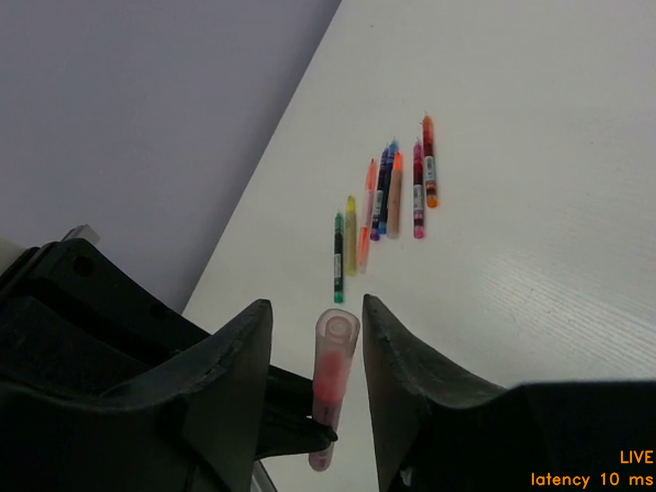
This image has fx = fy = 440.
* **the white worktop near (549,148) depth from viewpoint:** 36.3 cm
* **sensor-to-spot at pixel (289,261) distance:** 58.5 cm
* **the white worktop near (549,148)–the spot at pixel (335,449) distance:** 33.6 cm
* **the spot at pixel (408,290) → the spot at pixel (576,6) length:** 30.3 cm
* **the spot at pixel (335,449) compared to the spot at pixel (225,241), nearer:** The spot at pixel (335,449)
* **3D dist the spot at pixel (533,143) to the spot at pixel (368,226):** 19.1 cm
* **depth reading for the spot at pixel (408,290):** 42.3 cm
